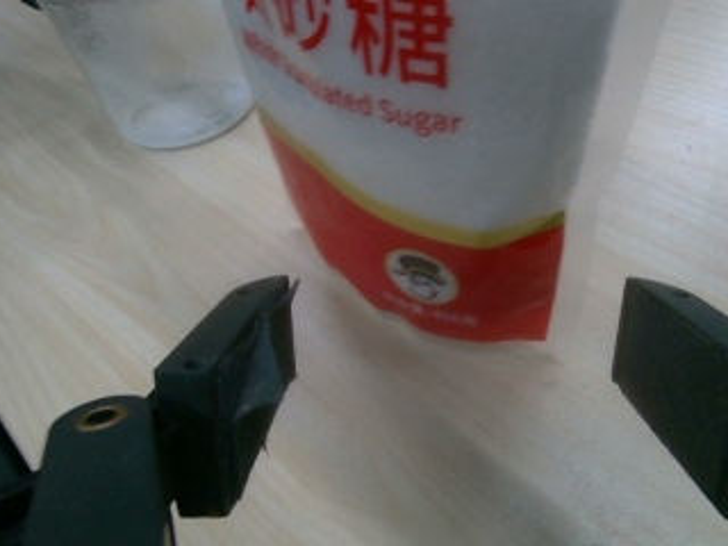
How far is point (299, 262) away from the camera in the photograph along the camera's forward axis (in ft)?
0.668

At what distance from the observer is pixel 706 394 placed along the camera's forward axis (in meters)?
0.070

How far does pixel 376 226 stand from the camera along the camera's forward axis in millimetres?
131

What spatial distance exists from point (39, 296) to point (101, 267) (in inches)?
0.99

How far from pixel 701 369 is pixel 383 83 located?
0.075m

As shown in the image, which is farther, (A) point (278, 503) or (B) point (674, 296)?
(A) point (278, 503)

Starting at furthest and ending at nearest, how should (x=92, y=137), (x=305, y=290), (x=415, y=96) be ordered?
(x=92, y=137) > (x=305, y=290) > (x=415, y=96)

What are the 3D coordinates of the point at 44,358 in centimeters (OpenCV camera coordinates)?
(-11.7, 3.1, 19.2)

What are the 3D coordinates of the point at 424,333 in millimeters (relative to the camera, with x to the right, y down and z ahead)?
(21, 21, 171)

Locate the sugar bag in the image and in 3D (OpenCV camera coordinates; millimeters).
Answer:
[440,146], at (16, -26, 100)

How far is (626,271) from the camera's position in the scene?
0.174m

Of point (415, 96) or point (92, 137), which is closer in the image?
point (415, 96)

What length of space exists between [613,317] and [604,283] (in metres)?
0.015

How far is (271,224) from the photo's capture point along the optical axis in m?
0.221

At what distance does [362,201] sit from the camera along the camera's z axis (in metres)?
0.128

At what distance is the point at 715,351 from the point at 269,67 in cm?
11.8

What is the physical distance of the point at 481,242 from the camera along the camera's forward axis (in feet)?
0.379

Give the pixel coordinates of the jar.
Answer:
(155, 69)

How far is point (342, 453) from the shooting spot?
5.85 inches
